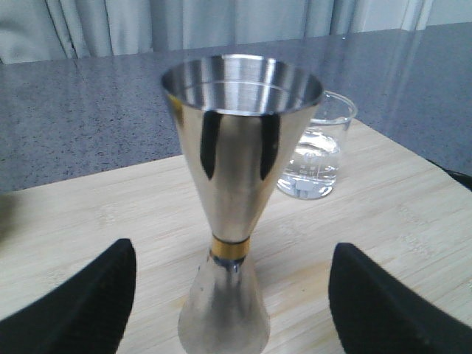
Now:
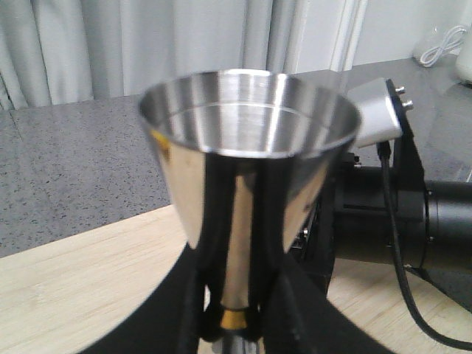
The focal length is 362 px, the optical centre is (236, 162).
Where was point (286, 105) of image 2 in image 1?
moved
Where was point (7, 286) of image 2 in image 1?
[75, 204]
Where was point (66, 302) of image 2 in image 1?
[136, 222]
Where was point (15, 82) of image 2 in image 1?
[78, 29]
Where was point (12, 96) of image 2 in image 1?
[76, 45]
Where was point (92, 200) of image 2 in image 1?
[156, 138]
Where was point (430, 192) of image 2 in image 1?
moved
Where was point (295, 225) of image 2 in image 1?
moved
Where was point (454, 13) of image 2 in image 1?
out of view
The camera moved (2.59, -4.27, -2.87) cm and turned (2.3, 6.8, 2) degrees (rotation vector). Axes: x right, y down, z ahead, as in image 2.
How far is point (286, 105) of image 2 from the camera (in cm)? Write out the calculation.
Match in image 1: it moved, so can't triangulate
Depth by eye ≈ 10.5 cm
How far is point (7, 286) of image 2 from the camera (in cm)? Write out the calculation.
Match in image 1: (75, 204)
Lens distortion: small
Corrected for the turn = (75, 204) rotated by (-2.3, -6.8, -2) degrees = (21, 229)
Parallax in y = 229 - 286 = -57 px
Pixels from centre = 229 - 162 = 67 px
Depth = (focal length · move down - pixels from centre · move ahead) / parallax = (362 · (-4.27) - 67 · (-2.87)) / (-57) = (-1545.74 - (-192.29)) / (-57) = -1353.45 / (-57) = 23.7 cm
